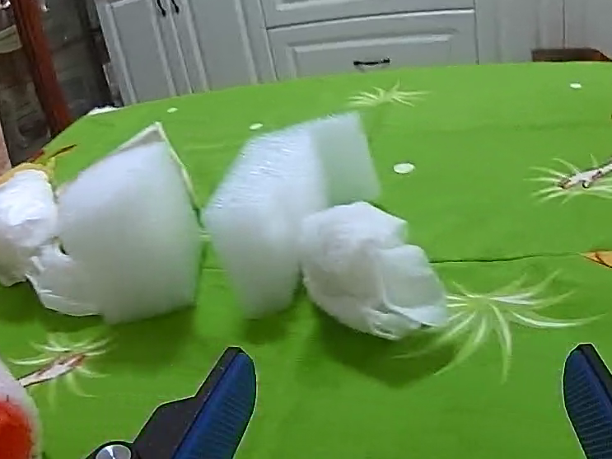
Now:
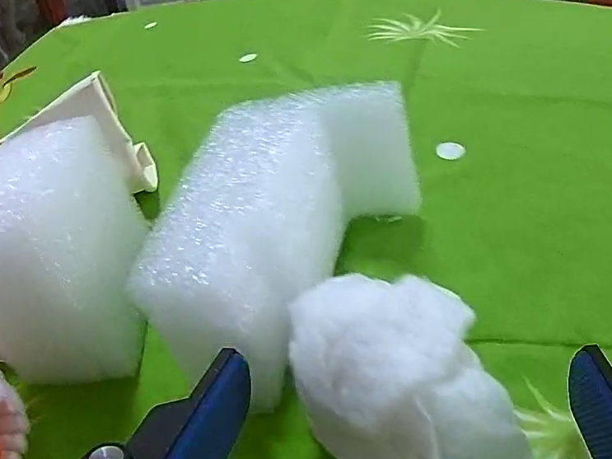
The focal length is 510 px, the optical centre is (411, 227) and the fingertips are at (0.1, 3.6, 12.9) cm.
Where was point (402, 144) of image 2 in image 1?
[366, 155]
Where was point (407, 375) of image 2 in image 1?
[361, 236]
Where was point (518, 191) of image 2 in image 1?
[451, 184]
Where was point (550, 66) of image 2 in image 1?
[482, 109]
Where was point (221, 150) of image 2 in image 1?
[247, 158]
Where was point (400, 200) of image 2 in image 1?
[367, 190]
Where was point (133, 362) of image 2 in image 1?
[193, 293]
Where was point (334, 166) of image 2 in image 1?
[322, 164]
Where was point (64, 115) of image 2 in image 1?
[141, 144]
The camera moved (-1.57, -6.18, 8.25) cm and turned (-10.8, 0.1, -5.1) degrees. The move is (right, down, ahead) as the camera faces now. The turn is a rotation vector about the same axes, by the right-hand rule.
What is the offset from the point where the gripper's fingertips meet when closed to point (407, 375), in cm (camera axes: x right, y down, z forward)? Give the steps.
Match in image 1: (361, 236)
Lens distortion: small
Corrected for the turn = (361, 236) rotated by (10.8, -0.1, 5.1) degrees = (363, 134)
Shift in y = 134 - 375 = -241 px
Pixels from centre = 134 - 227 = -93 px
Depth = (focal length · move down - pixels from centre · move ahead) / shift = (510 · (-6.18) - (-93) · 8.25) / (-241) = (-3151.8 - (-767.25)) / (-241) = -2384.55 / (-241) = 9.9 cm
Right of the camera = (x - centre x) · depth / focal length = (407 - 411) · 9.9 / 510 = -0.1 cm
Down from the camera = (y - centre y) · depth / focal length = (375 - 227) · 9.9 / 510 = 2.9 cm
Offset = (right, down, depth) - fingertips = (-0.1, 2.9, 9.9) - (0.1, 3.6, 12.9) = (-0.2, -0.7, -3.0) cm
Between the fingers? maybe
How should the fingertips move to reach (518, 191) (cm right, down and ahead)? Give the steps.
Match in image 1: (451, 184)
Lens distortion: small
Corrected for the turn = (451, 184) rotated by (10.8, -0.1, 5.1) degrees = (460, 88)
Shift in y = 88 - 191 = -103 px
Pixels from centre = 88 - 227 = -139 px
Depth = (focal length · move down - pixels from centre · move ahead) / shift = (510 · (-6.18) - (-139) · 8.25) / (-103) = (-3151.8 - (-1146.75)) / (-103) = -2005.05 / (-103) = 19.5 cm
Right of the camera = (x - centre x) · depth / focal length = (518 - 411) · 19.5 / 510 = 4.1 cm
Down from the camera = (y - centre y) · depth / focal length = (191 - 227) · 19.5 / 510 = -1.4 cm
Offset = (right, down, depth) - fingertips = (4.1, -1.4, 19.5) - (0.1, 3.6, 12.9) = (4.0, -5.0, 6.6) cm
Between the fingers? no
